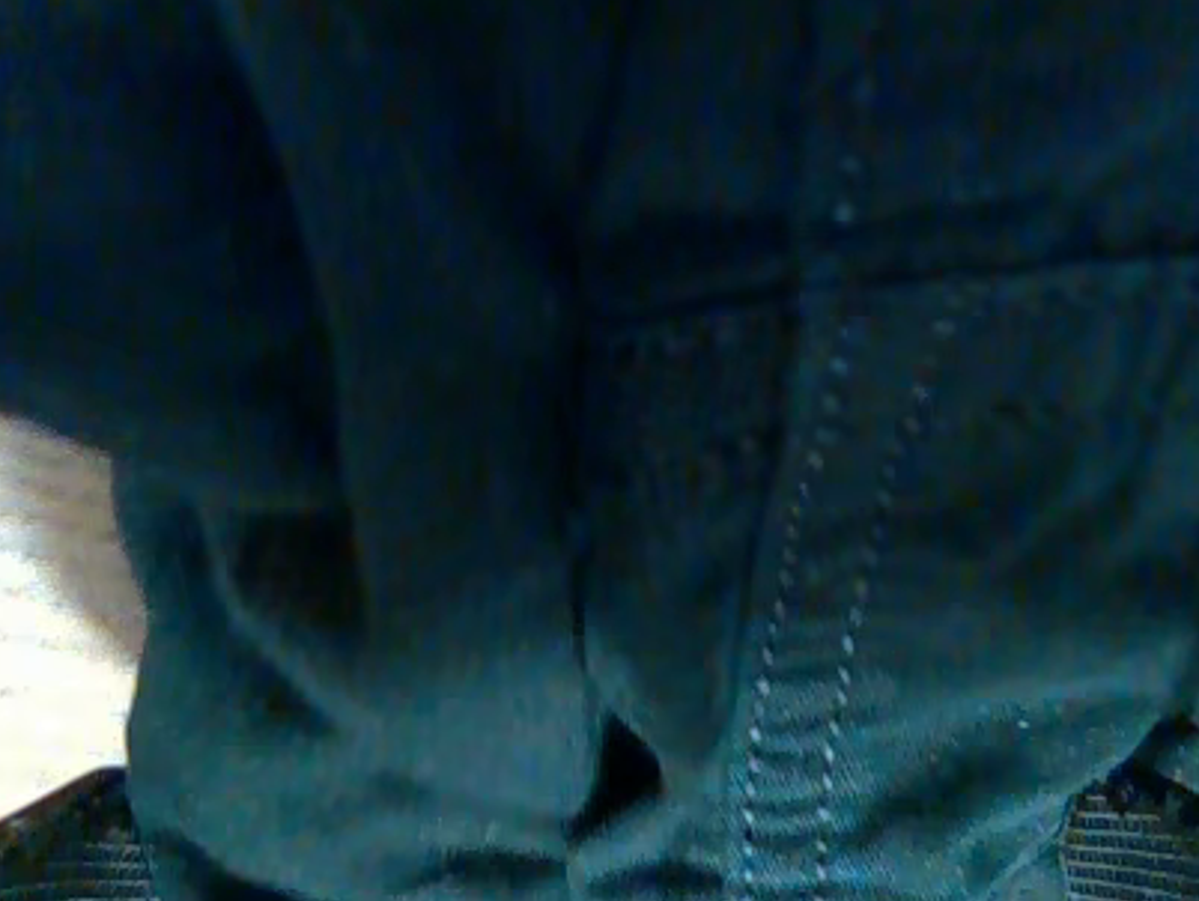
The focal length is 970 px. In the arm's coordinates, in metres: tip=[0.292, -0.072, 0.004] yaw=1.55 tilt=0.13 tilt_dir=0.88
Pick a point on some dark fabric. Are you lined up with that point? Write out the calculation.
Dark fabric: pixel (803, 362)
Spot straight below the gripper: (604, 816)
Error right in the picture ≈ 0.016 m
Error up in the picture ≈ 0.046 m
Picture right, in the arm's axes = (cos(yaw), sin(yaw)) = (cos(1.55), sin(1.55)) = (0.021, 1.000)
Picture up, in the arm's axes = (-sin(yaw), cos(yaw)) = (-1.000, 0.021)
Move = error right × picture right + error up × picture up = 0.016 × (0.021, 1.000) + 0.046 × (-1.000, 0.021) = (-0.046, 0.017) m
New position = tip + move = (0.292, -0.072) + (-0.046, 0.017) = (0.246, -0.055) m
Length of the move = √((-0.046)² + 0.017²) = 0.049 m
Lined up (within 0.02 m)? 0.049 ≥ 0.02, so no
